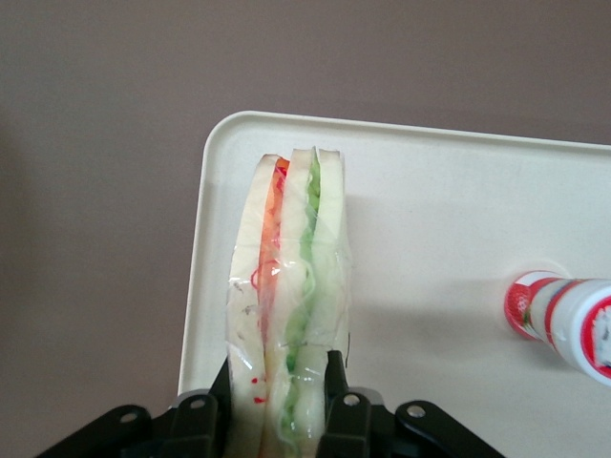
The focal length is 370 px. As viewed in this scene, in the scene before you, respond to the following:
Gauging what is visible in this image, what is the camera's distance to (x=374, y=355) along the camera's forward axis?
0.897 feet

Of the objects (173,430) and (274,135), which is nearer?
(173,430)

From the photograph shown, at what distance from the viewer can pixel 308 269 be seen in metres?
0.132

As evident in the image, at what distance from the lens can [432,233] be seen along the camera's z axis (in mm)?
271

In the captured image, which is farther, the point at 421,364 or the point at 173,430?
the point at 421,364

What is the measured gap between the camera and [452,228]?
270mm

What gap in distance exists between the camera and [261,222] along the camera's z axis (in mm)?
142

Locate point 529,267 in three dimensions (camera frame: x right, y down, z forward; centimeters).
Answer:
(16.0, 2.4, 26.7)

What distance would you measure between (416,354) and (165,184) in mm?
230

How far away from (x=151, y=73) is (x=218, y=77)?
0.176ft

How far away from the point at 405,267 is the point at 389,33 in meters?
0.175

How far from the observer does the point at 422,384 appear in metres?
0.271

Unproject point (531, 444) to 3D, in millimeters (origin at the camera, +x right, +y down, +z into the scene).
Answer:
(161, 152, 267)

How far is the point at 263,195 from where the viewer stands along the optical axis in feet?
0.493

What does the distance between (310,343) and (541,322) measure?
16.3 centimetres

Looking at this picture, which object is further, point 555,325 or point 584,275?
point 584,275

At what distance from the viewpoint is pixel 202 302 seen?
0.282 metres

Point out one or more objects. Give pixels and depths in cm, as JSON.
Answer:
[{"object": "sandwich", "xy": [291, 297], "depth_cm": 12.8}, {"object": "small red-and-white cup", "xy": [564, 318], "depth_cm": 19.4}, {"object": "cream tray", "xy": [450, 248], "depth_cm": 27.0}]
